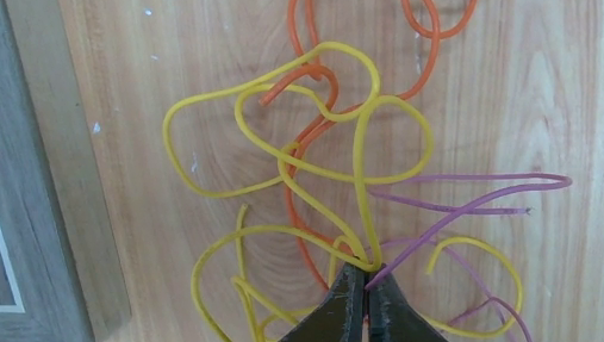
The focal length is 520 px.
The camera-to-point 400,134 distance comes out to 17 cm.
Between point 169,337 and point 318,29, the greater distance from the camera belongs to point 169,337.
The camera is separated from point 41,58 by 19 cm.
